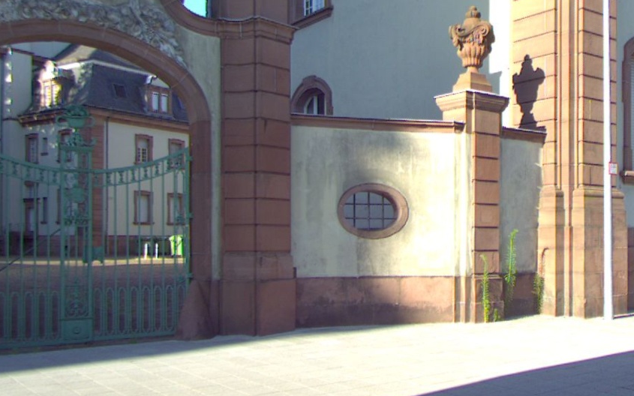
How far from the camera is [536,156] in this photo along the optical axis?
12344 mm

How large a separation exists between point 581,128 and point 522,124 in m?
0.98

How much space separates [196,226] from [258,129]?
1.53 m

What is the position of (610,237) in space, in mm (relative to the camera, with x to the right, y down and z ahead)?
(4763, 619, 11744)

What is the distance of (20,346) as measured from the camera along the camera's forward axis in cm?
941

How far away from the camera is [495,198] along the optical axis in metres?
11.5

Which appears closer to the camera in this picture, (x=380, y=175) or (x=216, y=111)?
(x=216, y=111)

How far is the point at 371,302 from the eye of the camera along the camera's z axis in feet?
36.2

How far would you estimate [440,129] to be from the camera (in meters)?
11.3

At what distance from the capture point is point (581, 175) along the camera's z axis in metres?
12.2

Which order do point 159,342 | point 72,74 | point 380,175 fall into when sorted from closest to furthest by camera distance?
point 159,342
point 380,175
point 72,74

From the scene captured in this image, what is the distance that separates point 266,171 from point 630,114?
7.00m

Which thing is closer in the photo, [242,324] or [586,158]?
[242,324]

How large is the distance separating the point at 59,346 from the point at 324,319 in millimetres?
3551

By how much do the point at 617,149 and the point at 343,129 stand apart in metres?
5.09

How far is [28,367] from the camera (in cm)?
788

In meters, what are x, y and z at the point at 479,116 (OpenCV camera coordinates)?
(2.52, -1.21, 11.41)

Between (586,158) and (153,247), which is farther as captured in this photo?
(586,158)

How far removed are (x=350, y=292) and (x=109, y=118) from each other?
1879 inches

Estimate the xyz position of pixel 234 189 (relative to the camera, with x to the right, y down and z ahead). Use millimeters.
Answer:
(-1122, -104, 10379)

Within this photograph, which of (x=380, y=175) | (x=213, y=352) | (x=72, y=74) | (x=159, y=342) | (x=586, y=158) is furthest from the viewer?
(x=72, y=74)

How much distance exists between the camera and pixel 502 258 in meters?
11.7

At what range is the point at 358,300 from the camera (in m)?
11.0
